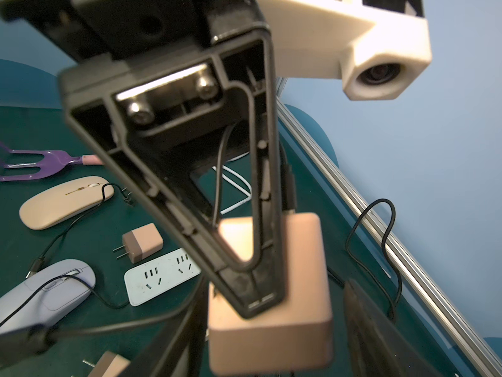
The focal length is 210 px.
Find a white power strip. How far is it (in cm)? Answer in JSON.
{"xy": [155, 277], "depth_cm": 30.0}
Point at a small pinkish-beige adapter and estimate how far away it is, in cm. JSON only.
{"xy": [142, 241], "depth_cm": 33.6}
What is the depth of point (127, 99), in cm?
6.4
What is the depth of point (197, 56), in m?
0.07
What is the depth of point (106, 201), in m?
0.38
